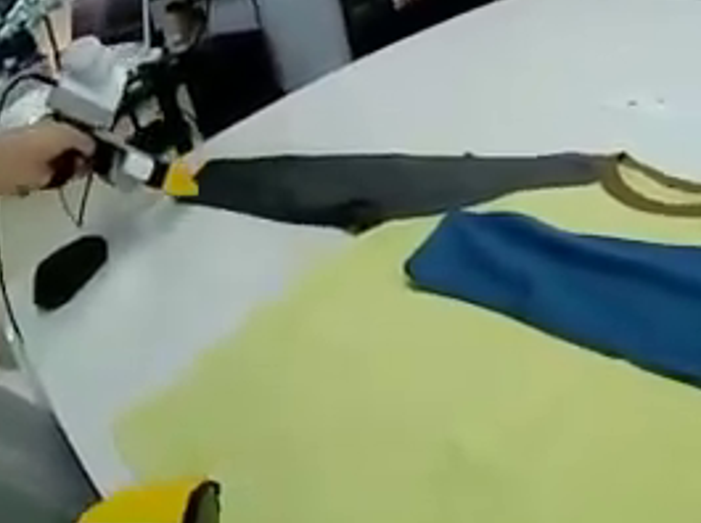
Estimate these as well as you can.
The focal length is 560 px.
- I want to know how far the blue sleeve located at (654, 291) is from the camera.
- Roughly 30.0 cm.
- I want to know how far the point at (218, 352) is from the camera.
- Roughly 38.1 cm.
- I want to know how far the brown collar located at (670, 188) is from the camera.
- Roughly 37.7 cm.
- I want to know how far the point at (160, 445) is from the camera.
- Roughly 32.7 cm.
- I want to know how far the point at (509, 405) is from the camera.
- Roughly 27.7 cm.
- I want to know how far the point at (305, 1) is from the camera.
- Roughly 218.5 cm.
